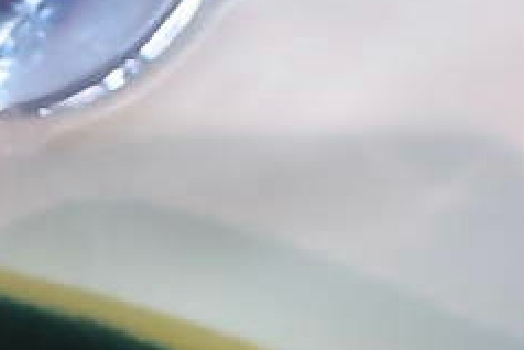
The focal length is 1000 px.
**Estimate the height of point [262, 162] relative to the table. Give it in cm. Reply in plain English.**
It's 0.0 cm up.

